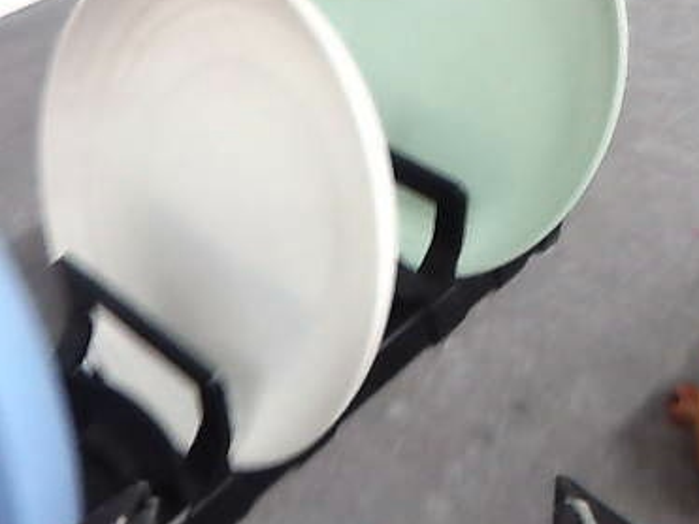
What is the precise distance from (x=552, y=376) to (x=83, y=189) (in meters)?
0.239

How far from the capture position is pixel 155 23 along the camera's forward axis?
0.361m

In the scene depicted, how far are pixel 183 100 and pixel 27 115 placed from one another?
269 mm

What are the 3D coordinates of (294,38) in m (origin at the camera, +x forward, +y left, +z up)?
(0.308, 0.019, 0.079)

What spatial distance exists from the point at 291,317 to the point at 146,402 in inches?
3.30

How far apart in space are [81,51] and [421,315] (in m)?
0.194

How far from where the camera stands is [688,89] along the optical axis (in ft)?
1.910

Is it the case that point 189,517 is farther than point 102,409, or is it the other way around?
point 102,409

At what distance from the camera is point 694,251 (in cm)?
46.6

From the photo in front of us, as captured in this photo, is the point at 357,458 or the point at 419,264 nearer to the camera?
the point at 357,458

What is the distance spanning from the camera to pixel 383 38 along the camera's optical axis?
45.4 centimetres

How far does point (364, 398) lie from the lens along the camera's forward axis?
0.401m

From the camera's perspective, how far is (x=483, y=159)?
42.8 centimetres

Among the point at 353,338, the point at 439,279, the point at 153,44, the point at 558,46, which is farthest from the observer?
the point at 439,279

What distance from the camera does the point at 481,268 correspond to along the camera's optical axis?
416 mm

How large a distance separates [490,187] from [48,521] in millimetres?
271

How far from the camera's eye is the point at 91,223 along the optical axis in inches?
15.89

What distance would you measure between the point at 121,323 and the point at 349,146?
12.8 centimetres

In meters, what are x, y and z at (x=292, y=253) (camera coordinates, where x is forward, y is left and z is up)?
(0.346, 0.023, 0.003)

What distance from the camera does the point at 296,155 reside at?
1.096 ft

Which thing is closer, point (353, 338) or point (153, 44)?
point (353, 338)

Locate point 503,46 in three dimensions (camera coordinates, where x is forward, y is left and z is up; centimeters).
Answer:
(41.6, -7.4, 10.3)

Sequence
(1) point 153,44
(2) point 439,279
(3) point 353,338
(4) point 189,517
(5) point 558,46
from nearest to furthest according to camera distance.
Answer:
(3) point 353,338
(4) point 189,517
(1) point 153,44
(5) point 558,46
(2) point 439,279
